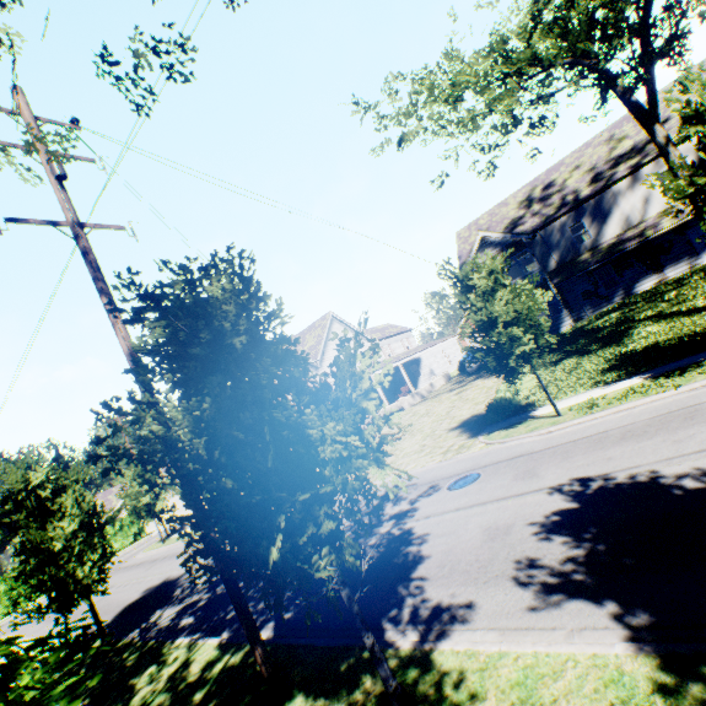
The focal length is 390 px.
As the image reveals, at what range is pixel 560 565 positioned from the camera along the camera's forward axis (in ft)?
20.5

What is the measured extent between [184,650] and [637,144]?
34.0m

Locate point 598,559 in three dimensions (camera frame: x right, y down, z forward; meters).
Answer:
(3.65, 3.08, 5.99)

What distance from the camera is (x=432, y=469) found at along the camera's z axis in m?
14.8

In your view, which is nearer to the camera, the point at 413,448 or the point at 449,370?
the point at 413,448

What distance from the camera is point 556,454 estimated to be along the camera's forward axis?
1064 cm

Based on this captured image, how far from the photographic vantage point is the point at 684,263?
24.1 metres

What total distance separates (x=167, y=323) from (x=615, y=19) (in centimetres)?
1622

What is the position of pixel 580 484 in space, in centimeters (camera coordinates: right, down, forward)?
(478, 278, 846)

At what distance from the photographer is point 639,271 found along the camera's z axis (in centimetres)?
2530

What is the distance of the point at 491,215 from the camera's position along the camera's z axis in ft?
109

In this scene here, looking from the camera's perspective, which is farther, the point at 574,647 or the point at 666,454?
the point at 666,454

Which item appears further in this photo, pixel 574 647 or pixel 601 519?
pixel 601 519

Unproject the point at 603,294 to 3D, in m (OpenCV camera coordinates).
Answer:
(16.48, -3.88, 26.53)

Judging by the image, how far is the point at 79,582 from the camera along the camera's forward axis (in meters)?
11.6

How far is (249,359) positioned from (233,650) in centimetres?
762

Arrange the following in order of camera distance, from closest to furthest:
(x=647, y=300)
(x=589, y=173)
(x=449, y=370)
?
(x=647, y=300) < (x=589, y=173) < (x=449, y=370)

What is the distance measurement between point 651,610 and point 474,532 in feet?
13.3

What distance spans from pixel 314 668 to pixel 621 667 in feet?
14.9

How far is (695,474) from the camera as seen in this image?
22.6ft

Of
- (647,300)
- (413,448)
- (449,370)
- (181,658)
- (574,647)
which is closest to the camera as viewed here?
(574,647)

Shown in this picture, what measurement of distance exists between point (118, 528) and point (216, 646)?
44.2 metres

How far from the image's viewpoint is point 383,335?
4775 cm
